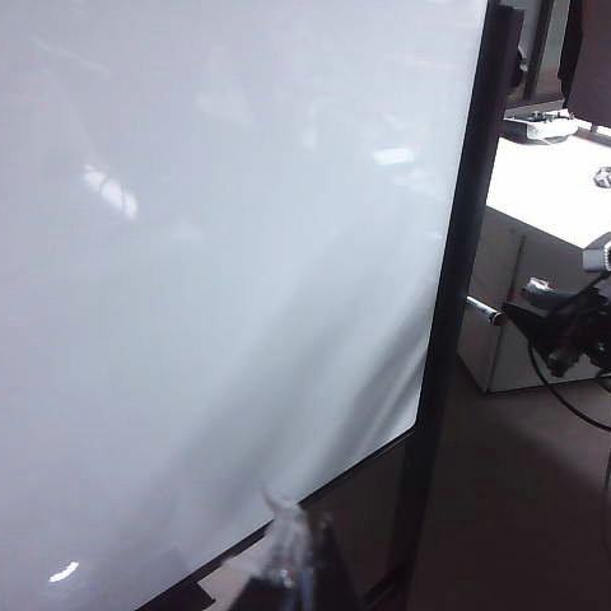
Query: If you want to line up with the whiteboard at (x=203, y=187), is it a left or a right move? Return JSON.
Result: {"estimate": "left"}
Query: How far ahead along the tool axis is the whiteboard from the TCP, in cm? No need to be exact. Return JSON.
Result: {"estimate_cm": 30}
